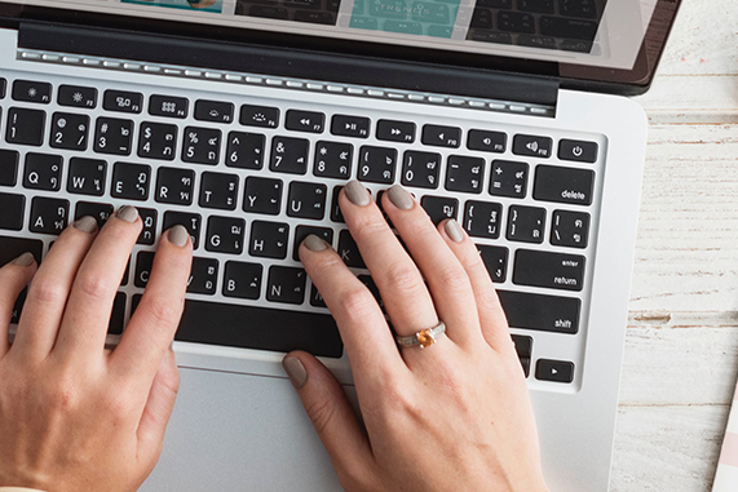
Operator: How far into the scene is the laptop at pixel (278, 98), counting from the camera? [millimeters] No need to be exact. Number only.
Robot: 518
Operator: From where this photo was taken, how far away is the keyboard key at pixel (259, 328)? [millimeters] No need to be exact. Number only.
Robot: 516
